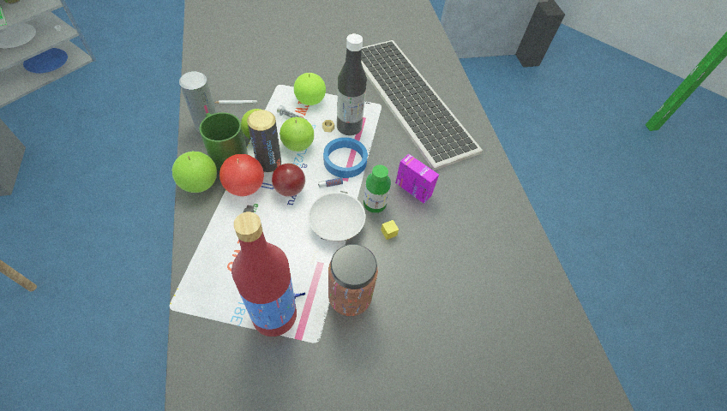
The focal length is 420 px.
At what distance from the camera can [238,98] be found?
101.1cm

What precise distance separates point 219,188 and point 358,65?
1.231 feet

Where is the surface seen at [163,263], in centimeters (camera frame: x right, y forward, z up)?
(-75.7, 160.0, -21.9)

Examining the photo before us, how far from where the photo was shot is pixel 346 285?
0.630 m

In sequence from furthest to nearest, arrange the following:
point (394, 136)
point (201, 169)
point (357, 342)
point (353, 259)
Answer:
point (394, 136) → point (201, 169) → point (357, 342) → point (353, 259)

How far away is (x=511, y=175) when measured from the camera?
93.8 cm

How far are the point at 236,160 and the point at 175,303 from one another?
0.915 ft

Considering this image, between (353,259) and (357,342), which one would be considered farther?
(357,342)

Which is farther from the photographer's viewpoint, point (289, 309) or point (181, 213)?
point (181, 213)

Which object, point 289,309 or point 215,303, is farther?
point 215,303

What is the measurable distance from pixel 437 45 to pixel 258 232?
91.3 cm

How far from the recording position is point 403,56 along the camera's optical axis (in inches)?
44.03

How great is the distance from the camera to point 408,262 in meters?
0.801

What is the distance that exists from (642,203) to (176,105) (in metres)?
2.242

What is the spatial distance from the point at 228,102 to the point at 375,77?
365mm

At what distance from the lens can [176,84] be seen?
7.032 feet

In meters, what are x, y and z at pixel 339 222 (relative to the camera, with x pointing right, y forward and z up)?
(-0.048, 0.833, -0.033)

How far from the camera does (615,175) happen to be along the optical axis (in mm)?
2013

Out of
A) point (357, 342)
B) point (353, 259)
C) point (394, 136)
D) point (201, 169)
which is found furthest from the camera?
point (394, 136)

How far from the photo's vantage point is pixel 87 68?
7.083 ft

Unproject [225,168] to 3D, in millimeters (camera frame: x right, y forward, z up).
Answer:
(-261, 803, 71)

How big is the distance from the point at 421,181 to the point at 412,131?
18.4 centimetres

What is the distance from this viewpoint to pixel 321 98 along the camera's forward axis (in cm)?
98.7
